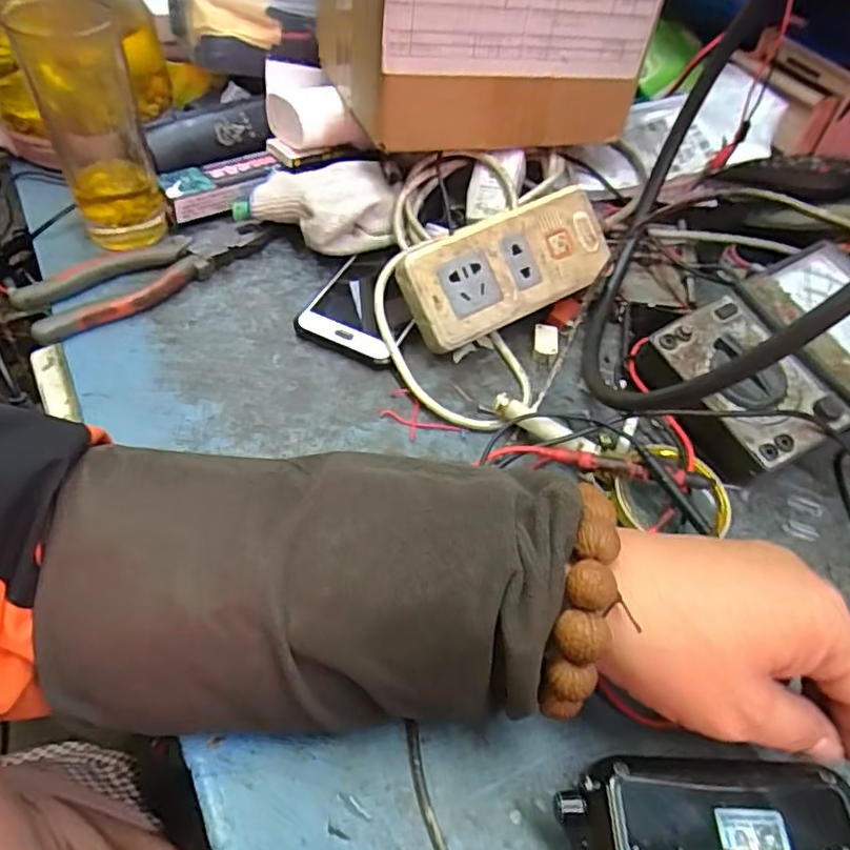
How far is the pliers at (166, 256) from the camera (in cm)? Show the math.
Opposite edges: (27, 314), (270, 226)
Real span across the line of sight: about 19.1 cm
Span in pixels = sqrt((270 - 27)^2 + (314 - 226)^2) = 258 px
Focal length: about 620 px
Distance = focal length * real span / span in pixels = 620 * 19.1 / 258 = 45.9 cm
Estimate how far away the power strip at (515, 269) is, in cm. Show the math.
Opposite edges: (409, 309), (600, 223)
Real span across the line of sight: about 14.9 cm
Span in pixels = sqrt((600 - 409)^2 + (309 - 223)^2) = 209 px
Distance = focal length * real span / span in pixels = 620 * 14.9 / 209 = 44.2 cm
